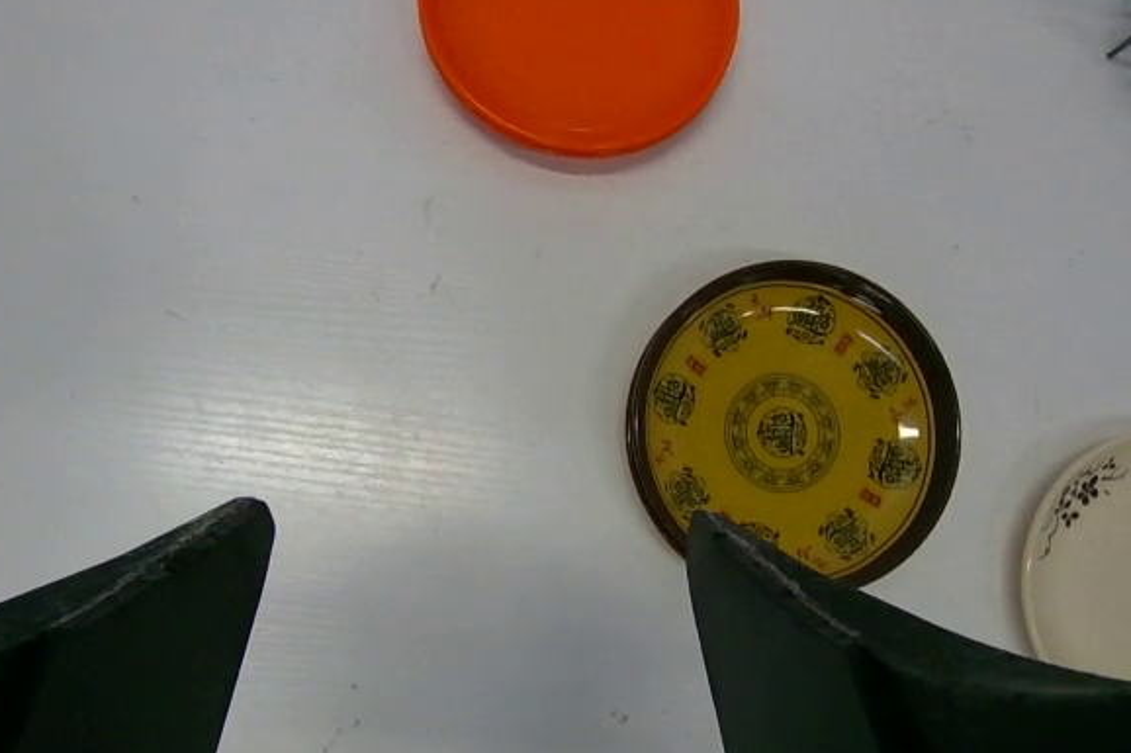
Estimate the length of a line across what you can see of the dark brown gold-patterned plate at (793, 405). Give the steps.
Physical size ≈ 15.5 cm
Opposite edges: (633, 386), (960, 447)
Size in the image = √((960 - 633)² + (447 - 386)²) = 333 px
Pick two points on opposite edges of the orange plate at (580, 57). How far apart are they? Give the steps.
Physical size ≈ 13.9 cm
Opposite edges: (435, 58), (730, 58)
Size in the image = 730 - 435 = 295 px
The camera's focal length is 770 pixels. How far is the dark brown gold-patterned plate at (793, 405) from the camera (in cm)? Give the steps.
Depth = focal length · physical size / size in the image = 770 · 15.5 / 333 = 35.8 cm
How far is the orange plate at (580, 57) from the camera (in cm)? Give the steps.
Depth = focal length · physical size / size in the image = 770 · 13.9 / 295 = 36.3 cm
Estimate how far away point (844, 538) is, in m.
0.351
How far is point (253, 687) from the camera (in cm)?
32.7
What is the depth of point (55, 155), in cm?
34.2
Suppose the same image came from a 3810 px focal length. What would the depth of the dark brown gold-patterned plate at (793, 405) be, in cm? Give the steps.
Depth = focal length · physical size / size in the image = 3810 · 15.5 / 333 = 177.3 cm
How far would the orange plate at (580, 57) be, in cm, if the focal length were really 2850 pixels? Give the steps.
Depth = focal length · physical size / size in the image = 2850 · 13.9 / 295 = 134.3 cm
